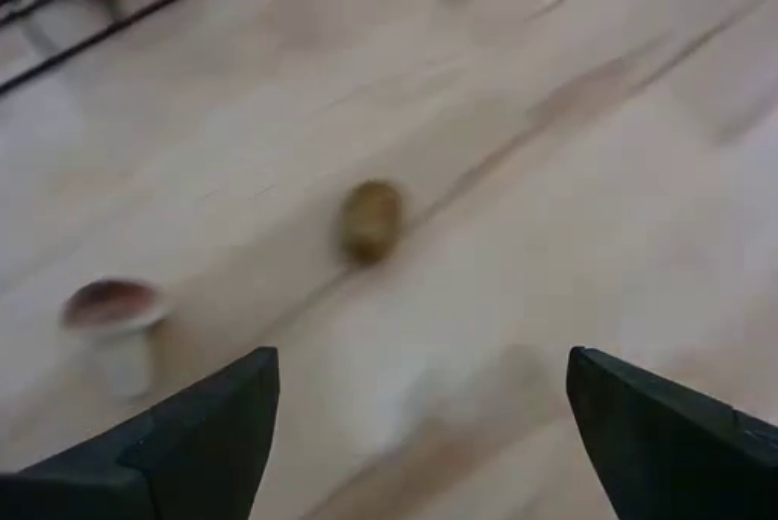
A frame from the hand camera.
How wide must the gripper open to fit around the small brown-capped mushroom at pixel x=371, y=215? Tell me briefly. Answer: It's about 2.2 centimetres across.
